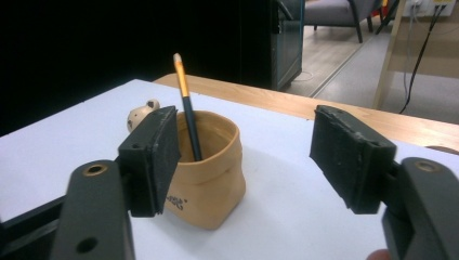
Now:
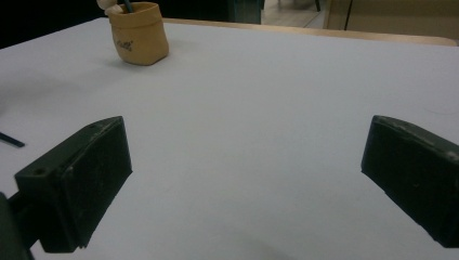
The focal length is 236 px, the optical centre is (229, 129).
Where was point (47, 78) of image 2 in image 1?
hidden
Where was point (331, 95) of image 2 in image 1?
out of view
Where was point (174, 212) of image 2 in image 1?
out of view
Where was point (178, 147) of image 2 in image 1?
out of view
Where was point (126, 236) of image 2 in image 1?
out of view
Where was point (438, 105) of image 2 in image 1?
out of view
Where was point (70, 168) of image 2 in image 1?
on the gripper
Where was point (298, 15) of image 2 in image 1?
[338, 47]
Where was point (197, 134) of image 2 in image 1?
out of view
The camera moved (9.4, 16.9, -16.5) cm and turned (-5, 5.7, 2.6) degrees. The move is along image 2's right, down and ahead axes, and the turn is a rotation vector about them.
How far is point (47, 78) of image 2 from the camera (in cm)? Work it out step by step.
Same point in image 1: hidden, so can't triangulate
Estimated depth ≈ 36.7 cm
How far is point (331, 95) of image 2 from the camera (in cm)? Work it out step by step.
Same point in image 1: out of view, so can't triangulate
Estimated depth ≈ 25.6 cm
